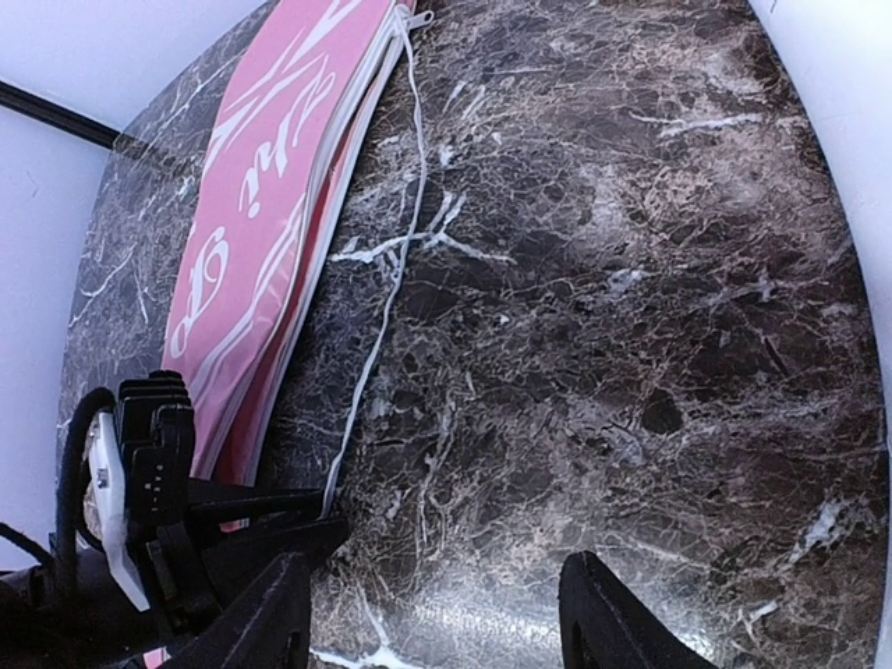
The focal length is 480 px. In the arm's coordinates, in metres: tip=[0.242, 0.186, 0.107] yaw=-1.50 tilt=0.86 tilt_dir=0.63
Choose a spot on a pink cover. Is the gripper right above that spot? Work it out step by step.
Pink cover: at (293, 77)
Spot straight below the gripper: (566, 517)
Gap right in the picture ≈ -0.173 m
Gap up in the picture ≈ 0.297 m
Picture right, in the arm's axes = (cos(yaw), sin(yaw)) = (cos(-1.50), sin(-1.50)) = (0.071, -0.997)
Picture up, in the arm's axes = (-sin(yaw), cos(yaw)) = (0.997, 0.071)
Move = gap right · picture right + gap up · picture up = -0.173 · (0.071, -0.997) + 0.297 · (0.997, 0.071) = (0.284, 0.194) m
New position = tip + move = (0.242, 0.186) + (0.284, 0.194) = (0.526, 0.380) m
Length of the move = √(0.284² + 0.194²) = 0.344 m
Lined up (within 0.02 m)? 0.344 ≥ 0.02, so no
